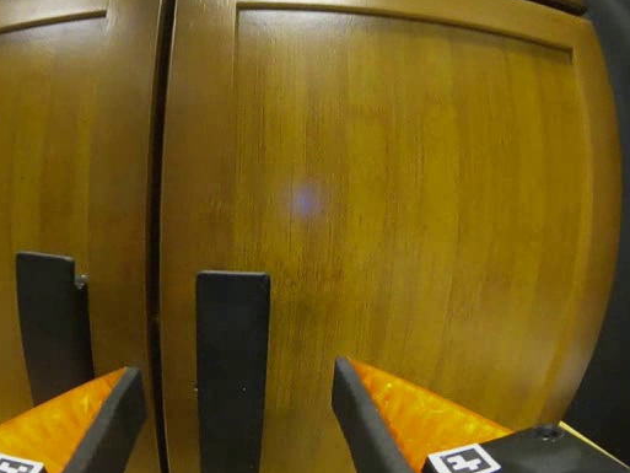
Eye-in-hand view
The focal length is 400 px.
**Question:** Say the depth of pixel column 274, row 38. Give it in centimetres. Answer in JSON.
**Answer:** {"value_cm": 16.8}

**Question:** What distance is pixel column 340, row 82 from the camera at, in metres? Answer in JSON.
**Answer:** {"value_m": 0.175}

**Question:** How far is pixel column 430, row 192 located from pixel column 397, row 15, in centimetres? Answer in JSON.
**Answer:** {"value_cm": 10.6}

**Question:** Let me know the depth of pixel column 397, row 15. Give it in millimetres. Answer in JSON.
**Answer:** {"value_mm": 174}

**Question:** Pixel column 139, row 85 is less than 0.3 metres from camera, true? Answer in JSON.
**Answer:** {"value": true}

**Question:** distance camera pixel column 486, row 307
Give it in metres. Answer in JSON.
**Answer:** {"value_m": 0.201}

